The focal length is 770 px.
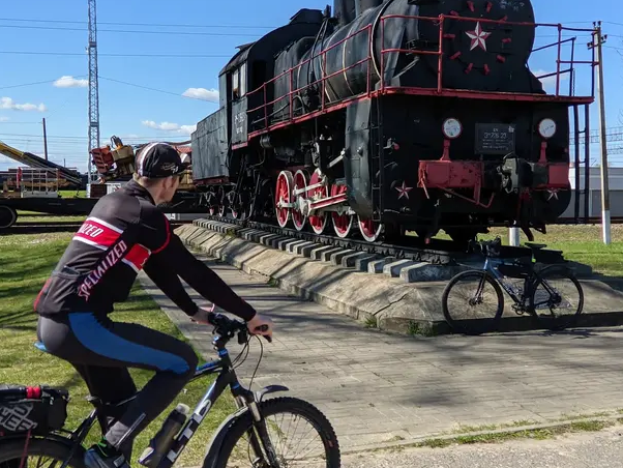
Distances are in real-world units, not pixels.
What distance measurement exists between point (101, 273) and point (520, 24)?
28.6ft

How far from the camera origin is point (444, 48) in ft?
33.6

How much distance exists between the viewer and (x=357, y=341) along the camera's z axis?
8.19 metres

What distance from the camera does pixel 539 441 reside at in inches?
199

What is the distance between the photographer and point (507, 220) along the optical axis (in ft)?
35.3

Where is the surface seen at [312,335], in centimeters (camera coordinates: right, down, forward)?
(1, 112, 846)

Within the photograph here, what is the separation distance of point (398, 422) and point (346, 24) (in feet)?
30.9

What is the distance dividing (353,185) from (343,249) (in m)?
1.60

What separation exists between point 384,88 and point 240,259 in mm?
6534

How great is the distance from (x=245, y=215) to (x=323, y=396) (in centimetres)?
1326

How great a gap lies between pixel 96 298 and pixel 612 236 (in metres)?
26.8

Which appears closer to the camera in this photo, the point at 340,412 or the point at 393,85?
the point at 340,412

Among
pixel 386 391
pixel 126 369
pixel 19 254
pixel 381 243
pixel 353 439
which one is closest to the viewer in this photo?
pixel 126 369

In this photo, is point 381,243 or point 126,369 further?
point 381,243

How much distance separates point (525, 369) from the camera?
699cm

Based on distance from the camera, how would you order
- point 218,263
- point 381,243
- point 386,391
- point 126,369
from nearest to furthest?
point 126,369 < point 386,391 < point 381,243 < point 218,263

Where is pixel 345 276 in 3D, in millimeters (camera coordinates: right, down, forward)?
(468, 591, 10560)

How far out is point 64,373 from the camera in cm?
687

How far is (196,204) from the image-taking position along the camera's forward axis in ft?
91.6

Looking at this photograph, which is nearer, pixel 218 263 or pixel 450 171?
pixel 450 171

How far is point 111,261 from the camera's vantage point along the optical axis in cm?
327

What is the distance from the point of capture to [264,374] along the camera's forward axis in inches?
264

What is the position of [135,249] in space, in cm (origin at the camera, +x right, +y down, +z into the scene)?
(-75, 6, 330)
